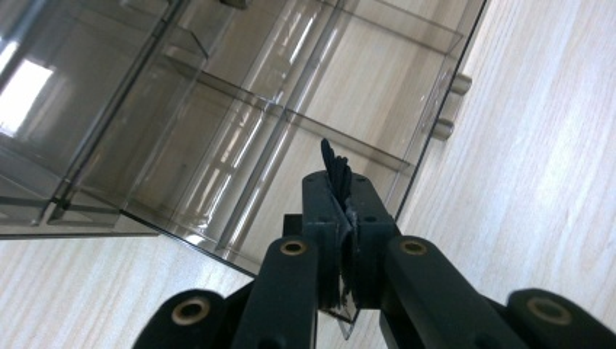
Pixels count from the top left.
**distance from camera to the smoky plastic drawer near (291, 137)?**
7 in

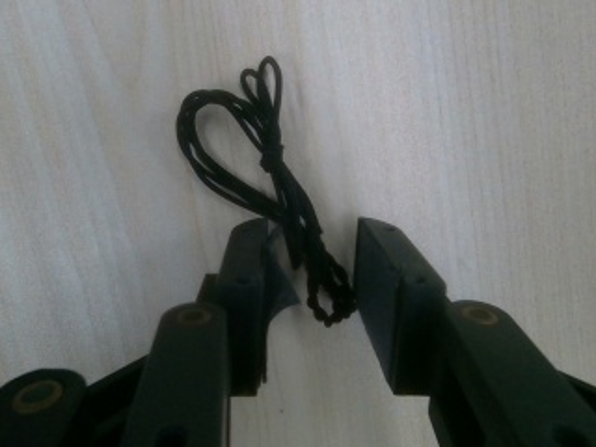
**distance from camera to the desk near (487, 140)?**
5 in

